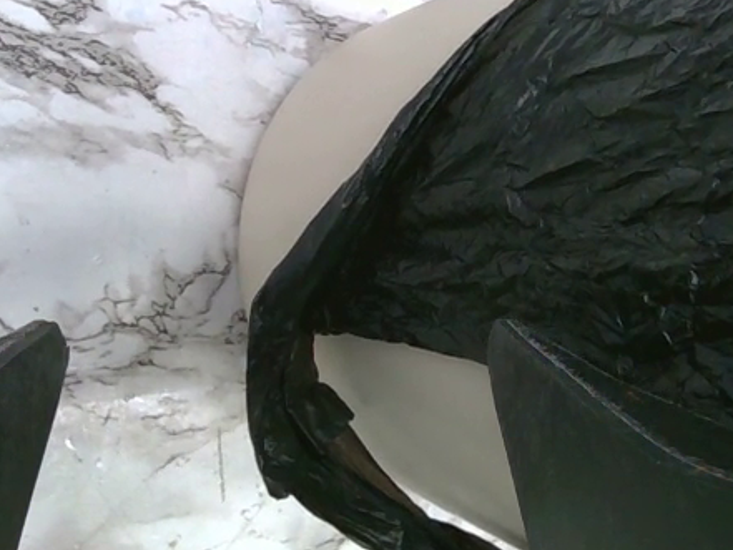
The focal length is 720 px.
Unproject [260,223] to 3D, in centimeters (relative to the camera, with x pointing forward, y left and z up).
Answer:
(27.9, 4.2, 2.0)

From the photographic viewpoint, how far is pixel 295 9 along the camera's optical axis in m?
0.311

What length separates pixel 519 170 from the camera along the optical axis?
0.464 ft

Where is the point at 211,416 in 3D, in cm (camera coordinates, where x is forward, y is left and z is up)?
(30.2, 6.6, -5.9)

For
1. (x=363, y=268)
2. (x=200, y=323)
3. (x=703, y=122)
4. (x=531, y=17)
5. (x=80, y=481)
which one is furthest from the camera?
(x=200, y=323)

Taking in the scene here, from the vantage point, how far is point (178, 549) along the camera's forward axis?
0.976ft

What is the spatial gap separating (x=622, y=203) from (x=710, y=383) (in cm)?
3.2

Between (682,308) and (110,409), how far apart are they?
220mm

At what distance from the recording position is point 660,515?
0.082m

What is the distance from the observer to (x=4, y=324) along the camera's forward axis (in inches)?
9.62

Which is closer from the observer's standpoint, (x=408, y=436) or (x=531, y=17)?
(x=531, y=17)

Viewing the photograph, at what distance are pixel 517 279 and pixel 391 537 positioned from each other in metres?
0.079

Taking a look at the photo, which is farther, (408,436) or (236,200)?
(236,200)

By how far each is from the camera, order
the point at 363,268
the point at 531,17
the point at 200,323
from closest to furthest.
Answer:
1. the point at 531,17
2. the point at 363,268
3. the point at 200,323

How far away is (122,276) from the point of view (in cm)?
27.1

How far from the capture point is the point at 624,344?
0.128 metres

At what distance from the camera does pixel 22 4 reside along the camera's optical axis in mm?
238

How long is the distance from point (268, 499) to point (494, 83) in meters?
0.234

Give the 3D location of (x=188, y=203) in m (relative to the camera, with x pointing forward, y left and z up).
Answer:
(0.286, 0.072, 0.029)

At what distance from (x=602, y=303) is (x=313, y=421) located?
0.091m

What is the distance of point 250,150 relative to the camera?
304 mm

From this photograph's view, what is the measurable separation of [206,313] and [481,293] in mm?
171

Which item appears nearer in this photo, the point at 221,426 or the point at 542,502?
the point at 542,502
